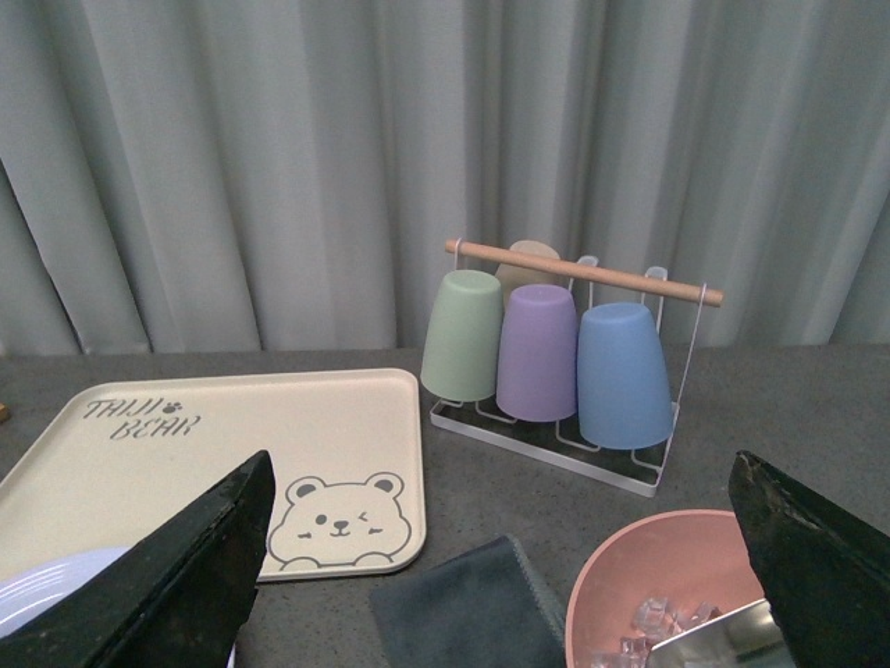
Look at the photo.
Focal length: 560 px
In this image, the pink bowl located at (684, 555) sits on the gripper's right.
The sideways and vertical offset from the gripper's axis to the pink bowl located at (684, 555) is 5.7 inches to the right and 9.0 inches down.
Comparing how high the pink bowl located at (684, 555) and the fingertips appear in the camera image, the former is lower.
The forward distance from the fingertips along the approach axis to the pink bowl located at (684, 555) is 6.4 inches.
